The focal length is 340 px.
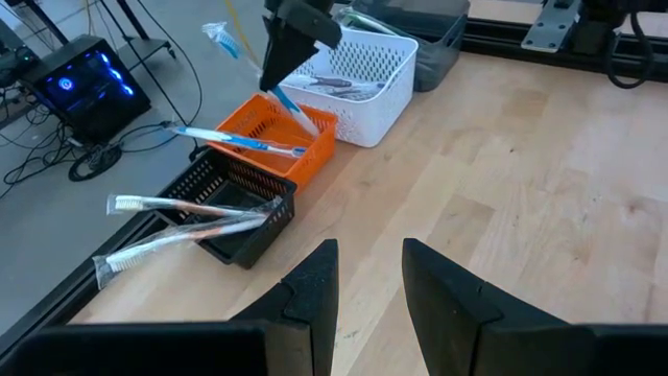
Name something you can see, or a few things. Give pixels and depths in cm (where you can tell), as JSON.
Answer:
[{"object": "black bin", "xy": [243, 192], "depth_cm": 45.2}, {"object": "orange bin", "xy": [279, 140]}, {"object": "white bin", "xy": [359, 85], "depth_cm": 50.1}]

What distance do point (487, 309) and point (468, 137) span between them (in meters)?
0.42

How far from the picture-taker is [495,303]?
0.07 metres

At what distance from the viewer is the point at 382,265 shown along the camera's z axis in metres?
0.35

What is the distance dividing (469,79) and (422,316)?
0.51m

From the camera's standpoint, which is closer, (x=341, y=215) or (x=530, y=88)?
(x=341, y=215)

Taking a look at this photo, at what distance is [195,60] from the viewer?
2.60m

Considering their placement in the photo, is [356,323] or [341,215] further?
[341,215]

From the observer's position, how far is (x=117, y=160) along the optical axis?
1971 mm

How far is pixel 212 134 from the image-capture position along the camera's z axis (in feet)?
1.45

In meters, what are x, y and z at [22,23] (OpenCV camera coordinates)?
(-2.380, -1.271, 2.543)

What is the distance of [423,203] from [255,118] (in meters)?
0.28

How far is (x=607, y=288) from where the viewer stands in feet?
0.97

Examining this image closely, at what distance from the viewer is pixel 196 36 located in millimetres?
2871

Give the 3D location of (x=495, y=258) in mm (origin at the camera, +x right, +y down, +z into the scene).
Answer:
(158, 67, 335)

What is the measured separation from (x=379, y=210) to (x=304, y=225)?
0.298ft

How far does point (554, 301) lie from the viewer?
11.80 inches

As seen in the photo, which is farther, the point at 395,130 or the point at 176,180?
the point at 395,130
